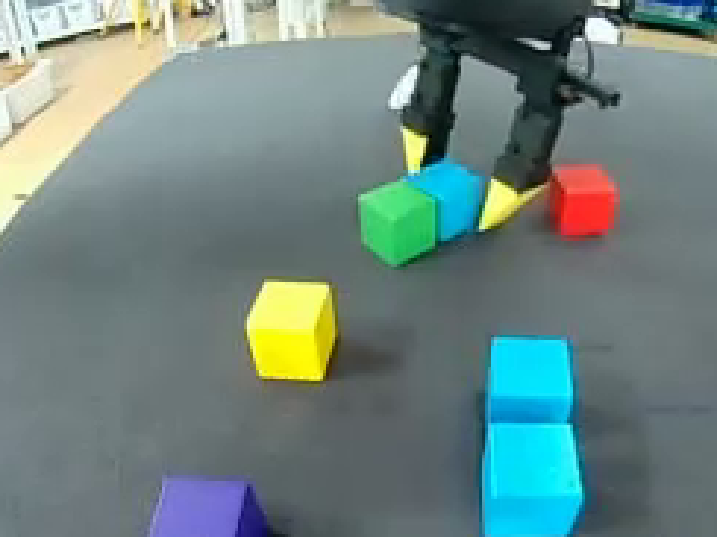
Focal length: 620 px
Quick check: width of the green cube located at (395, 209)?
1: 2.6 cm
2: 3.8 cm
2
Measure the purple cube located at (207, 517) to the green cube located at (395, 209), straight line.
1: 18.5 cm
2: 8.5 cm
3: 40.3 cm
1
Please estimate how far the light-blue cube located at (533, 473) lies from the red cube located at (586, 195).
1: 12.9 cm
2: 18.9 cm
2
